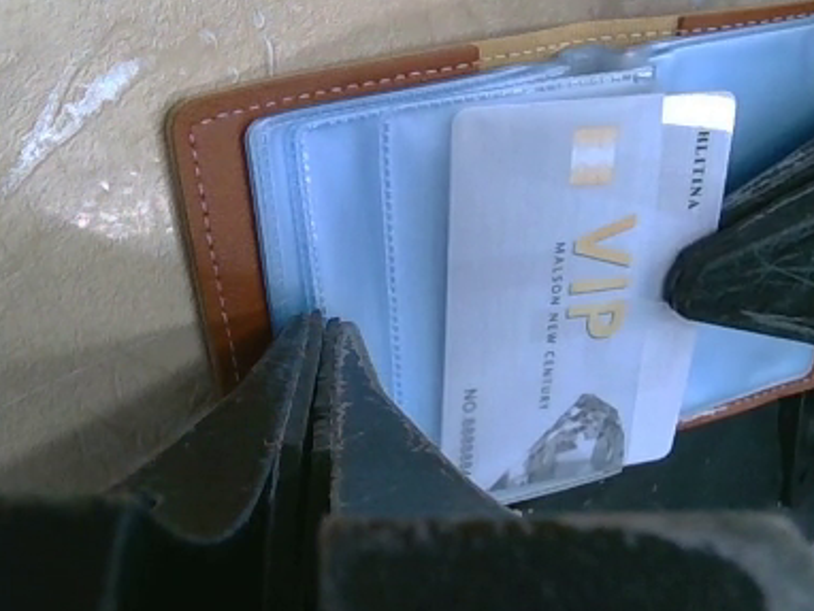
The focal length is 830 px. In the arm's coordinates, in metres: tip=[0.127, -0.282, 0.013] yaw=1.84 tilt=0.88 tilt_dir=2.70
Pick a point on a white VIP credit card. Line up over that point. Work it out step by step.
White VIP credit card: pixel (576, 194)
Where the gripper would land: (294, 325)
Offset right in the image ≈ 0.040 m
Offset up in the image ≈ 0.025 m
Image right, in the arm's axes = (cos(yaw), sin(yaw)) = (cos(1.84), sin(1.84)) = (-0.266, 0.964)
Image up, in the arm's axes = (-sin(yaw), cos(yaw)) = (-0.964, -0.266)
Move = offset right × image right + offset up × image up = 0.040 × (-0.266, 0.964) + 0.025 × (-0.964, -0.266) = (-0.035, 0.032) m
Goal = tip + move = (0.127, -0.282) + (-0.035, 0.032) = (0.092, -0.250) m
Distance to move = √((-0.035)² + 0.032²) = 0.047 m
Lined up before the move (within 0.02 m)? 0.047 ≥ 0.02, so no
